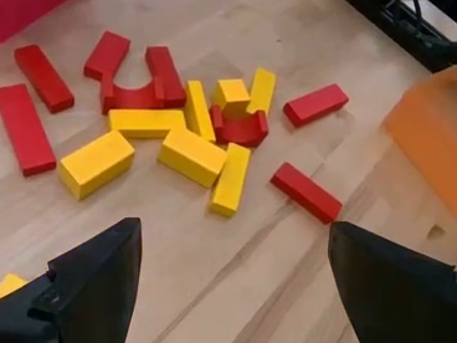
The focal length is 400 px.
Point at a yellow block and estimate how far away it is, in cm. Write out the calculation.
Pixel: (101, 160)
Edges: (65, 183), (129, 142)
Size in the image = √((129 - 65)² + (183 - 142)²) = 76 px
Physical size ≈ 6.6 cm
Distance = focal length × physical size / size in the image = 400 × 6.6 / 76 = 34.7 cm
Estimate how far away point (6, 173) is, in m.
0.348
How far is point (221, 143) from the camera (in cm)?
42.8
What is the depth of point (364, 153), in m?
0.488
